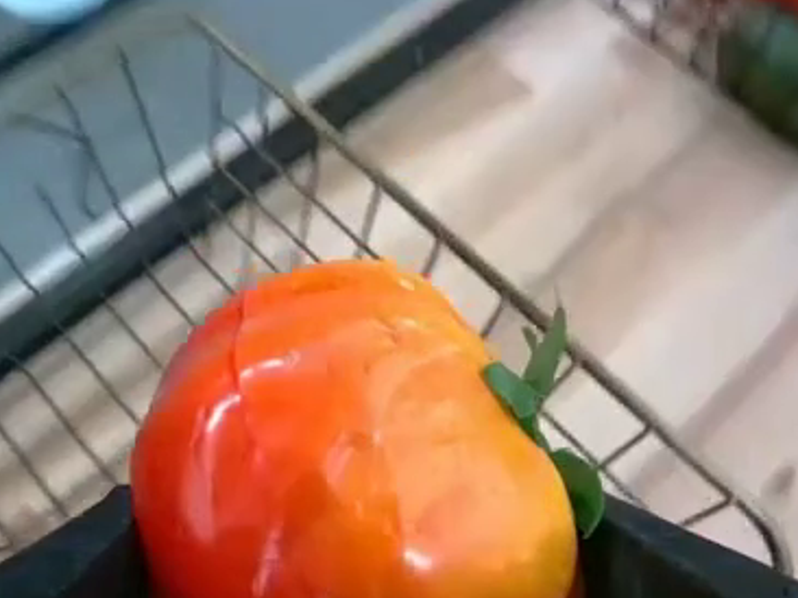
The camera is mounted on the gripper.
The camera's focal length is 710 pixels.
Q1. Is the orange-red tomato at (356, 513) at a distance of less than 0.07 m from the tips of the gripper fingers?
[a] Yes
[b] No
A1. [a] Yes

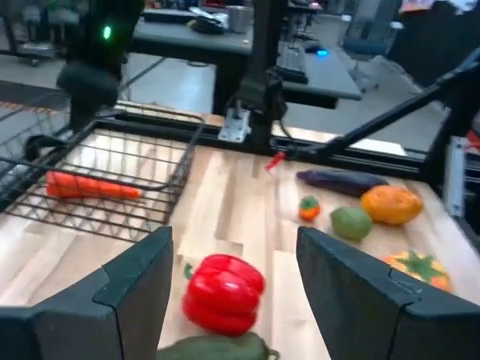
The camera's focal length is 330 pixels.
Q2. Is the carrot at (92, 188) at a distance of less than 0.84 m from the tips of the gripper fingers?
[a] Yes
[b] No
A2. [a] Yes

